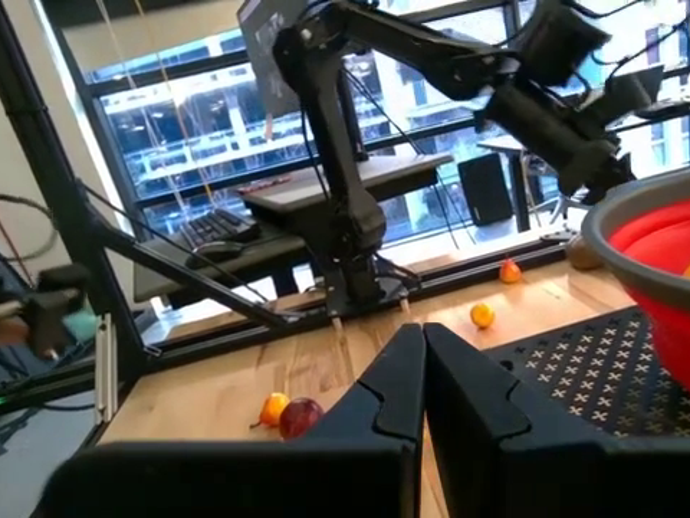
The distance between the lens and point (266, 409) is 19.9 inches.
Point (348, 456) is at a depth of 1.3 inches.
Looking through the camera, point (618, 171) is about 16.4 inches away.
Taking depth into account, point (420, 302) and point (266, 409) are 11.9 inches apart.
A string stretched from point (246, 194) to point (618, 171) would measure 42.5 inches.
Point (420, 302) is at a depth of 28.0 inches.
A straight line from point (667, 321) to point (108, 228) would be 27.0 inches long.
